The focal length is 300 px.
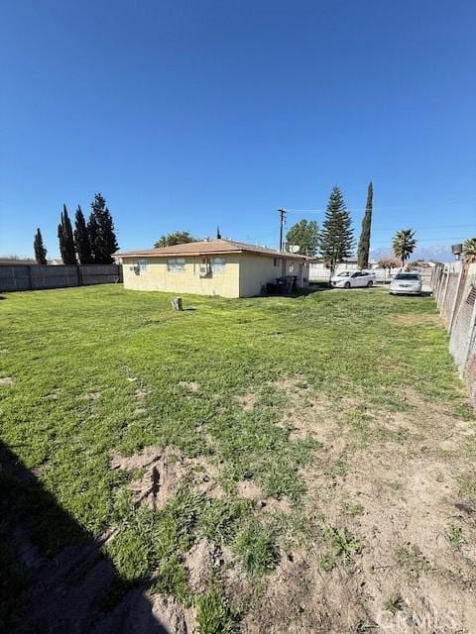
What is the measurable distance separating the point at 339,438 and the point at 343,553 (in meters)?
1.35

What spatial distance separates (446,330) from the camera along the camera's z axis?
798cm

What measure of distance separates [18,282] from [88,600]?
23.7 meters

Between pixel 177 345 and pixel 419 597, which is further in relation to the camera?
pixel 177 345

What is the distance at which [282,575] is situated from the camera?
1854mm

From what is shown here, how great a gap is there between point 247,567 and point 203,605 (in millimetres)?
328

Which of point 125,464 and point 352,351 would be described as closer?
point 125,464

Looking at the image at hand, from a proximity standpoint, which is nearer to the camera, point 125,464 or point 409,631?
point 409,631

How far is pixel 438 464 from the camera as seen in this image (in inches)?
113

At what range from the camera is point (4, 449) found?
9.87 ft

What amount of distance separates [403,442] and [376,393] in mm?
1206

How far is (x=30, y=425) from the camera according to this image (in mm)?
3418

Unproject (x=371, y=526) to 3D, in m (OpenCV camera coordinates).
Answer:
(0.96, 1.52, 2.19)

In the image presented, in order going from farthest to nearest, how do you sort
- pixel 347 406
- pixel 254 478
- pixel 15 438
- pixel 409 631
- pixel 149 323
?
pixel 149 323, pixel 347 406, pixel 15 438, pixel 254 478, pixel 409 631

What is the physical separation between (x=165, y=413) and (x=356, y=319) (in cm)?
822

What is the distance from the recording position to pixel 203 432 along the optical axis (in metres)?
3.33

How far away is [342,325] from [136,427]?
733 centimetres

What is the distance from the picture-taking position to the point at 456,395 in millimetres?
4254

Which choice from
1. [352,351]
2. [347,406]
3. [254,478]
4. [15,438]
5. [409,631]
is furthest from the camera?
[352,351]

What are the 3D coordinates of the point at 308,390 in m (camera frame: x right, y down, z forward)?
(1.04, 1.09, 4.46)

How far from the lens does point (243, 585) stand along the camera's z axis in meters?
1.79

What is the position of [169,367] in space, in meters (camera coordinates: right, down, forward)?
(-1.21, 0.88, 5.34)

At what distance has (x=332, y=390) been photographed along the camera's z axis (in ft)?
14.6
